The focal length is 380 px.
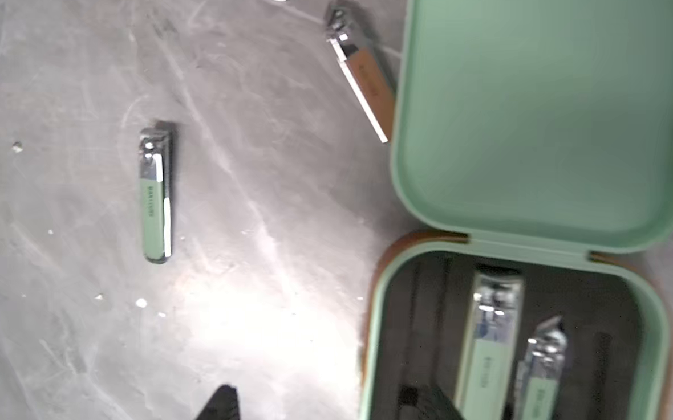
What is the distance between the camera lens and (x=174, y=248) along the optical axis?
17.4 cm

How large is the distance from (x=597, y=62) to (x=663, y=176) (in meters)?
0.05

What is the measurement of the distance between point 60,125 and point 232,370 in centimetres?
13.5

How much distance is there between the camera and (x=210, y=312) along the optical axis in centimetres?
17.8

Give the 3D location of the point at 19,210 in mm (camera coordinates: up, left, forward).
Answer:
(0, 155, 176)

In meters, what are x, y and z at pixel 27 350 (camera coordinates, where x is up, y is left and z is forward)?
(-0.066, 0.156, 0.185)

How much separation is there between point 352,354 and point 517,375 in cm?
6.7

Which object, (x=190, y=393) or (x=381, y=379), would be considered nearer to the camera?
(x=381, y=379)

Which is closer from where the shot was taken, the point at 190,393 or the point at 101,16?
the point at 101,16

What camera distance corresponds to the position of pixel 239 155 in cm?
16.8

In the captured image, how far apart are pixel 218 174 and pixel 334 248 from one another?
61mm

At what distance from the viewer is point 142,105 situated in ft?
0.55

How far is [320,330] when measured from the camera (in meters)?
0.18

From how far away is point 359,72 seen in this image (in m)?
0.16

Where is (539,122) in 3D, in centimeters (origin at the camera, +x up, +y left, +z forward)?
(3.3, -8.1, 16.1)

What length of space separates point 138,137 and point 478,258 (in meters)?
0.15

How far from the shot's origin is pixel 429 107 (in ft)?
0.53

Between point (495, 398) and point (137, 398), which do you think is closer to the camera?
point (495, 398)

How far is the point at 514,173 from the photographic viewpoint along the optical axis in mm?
164

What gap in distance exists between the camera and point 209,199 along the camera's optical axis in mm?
171

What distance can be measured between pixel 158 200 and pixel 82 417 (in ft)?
0.37
